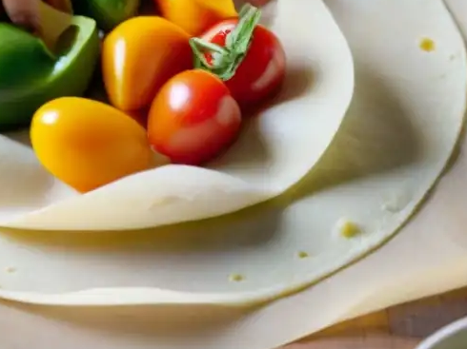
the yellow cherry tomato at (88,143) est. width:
3.5 cm
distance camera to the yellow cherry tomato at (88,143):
63.7 cm
